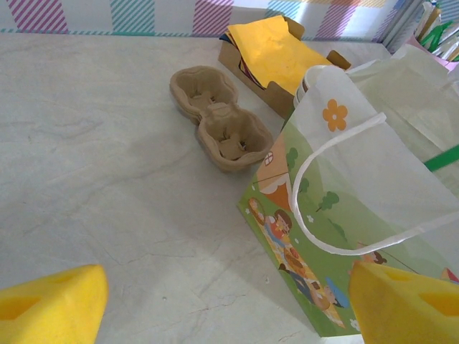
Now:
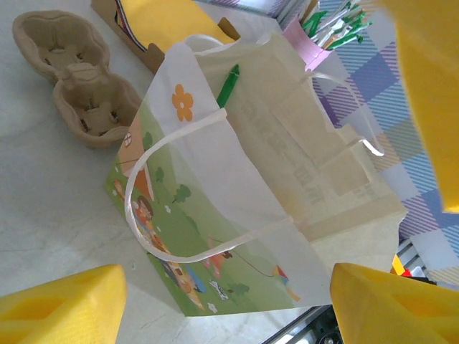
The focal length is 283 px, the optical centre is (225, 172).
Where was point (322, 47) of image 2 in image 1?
[447, 59]
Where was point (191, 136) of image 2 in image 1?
[344, 143]
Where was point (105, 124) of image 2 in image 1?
[236, 152]
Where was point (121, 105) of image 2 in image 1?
[249, 135]
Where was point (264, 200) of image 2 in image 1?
[432, 193]
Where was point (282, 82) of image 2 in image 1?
[419, 93]
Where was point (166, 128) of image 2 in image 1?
[314, 141]
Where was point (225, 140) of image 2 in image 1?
[385, 141]
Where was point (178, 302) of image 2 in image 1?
[312, 321]
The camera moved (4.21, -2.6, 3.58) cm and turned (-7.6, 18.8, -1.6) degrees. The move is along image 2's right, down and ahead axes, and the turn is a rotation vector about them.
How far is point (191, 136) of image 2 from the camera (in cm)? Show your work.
Match in image 1: (344, 143)
Lens distortion: small
Corrected for the turn = (344, 143) rotated by (7.6, -18.8, 1.6) degrees = (247, 110)
Disparity in x = 247 - 191 = 56 px
Pixels from centre = 247 - 225 = 22 px
Depth = (focal length * move right - pixels from centre * move ahead) / disparity = (283 * 4.21 - 22 * 3.58) / 56 = (1191.43 - 78.76) / 56 = 1112.67 / 56 = 19.9 cm
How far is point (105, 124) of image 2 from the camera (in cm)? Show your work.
Match in image 1: (236, 152)
Lens distortion: small
Corrected for the turn = (236, 152) rotated by (7.6, -18.8, 1.6) degrees = (141, 111)
Disparity in x = 141 - 105 = 36 px
Pixels from centre = 141 - 225 = -84 px
Depth = (focal length * move right - pixels from centre * move ahead) / disparity = (283 * 4.21 - (-84) * 3.58) / 36 = (1191.43 - (-300.72)) / 36 = 1492.15 / 36 = 41.4 cm
